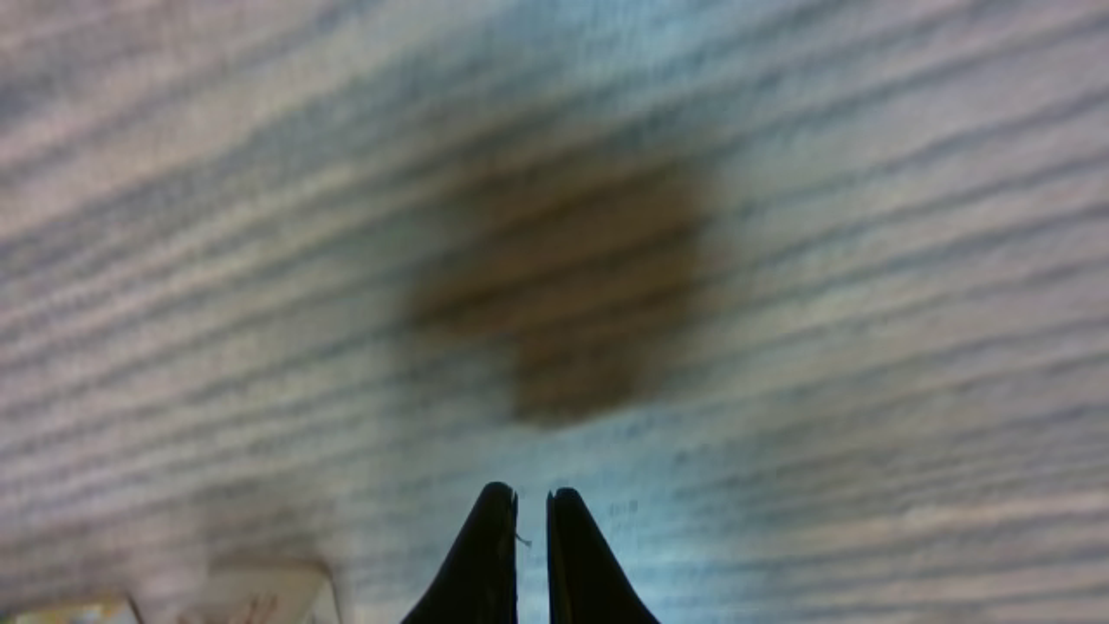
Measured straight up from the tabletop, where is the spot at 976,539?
0.0 cm.

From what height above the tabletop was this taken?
10.3 cm.

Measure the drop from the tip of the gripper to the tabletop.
2.0 cm.

